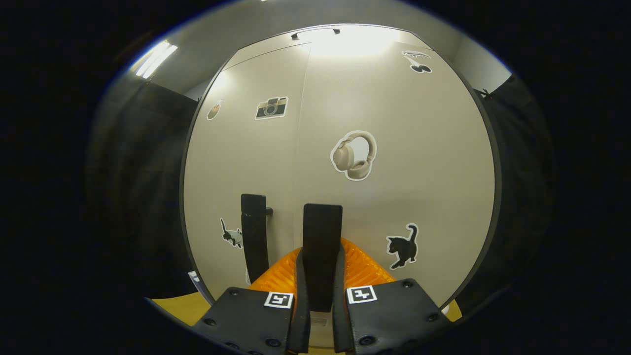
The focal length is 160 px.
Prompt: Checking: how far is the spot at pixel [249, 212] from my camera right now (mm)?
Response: That's 150 millimeters.

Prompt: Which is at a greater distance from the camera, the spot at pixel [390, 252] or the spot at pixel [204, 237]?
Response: The spot at pixel [204, 237].

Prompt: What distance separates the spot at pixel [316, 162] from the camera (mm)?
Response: Estimated at 164 millimeters.

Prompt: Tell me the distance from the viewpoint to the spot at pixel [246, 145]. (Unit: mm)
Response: Its depth is about 197 millimeters.

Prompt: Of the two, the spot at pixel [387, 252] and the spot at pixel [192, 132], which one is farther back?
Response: The spot at pixel [192, 132] is further away.

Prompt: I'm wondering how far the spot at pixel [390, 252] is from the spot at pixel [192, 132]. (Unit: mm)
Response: About 407 millimeters, straight-line.

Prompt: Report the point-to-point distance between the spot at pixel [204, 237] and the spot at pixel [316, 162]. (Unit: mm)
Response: Straight line: 257 millimeters.

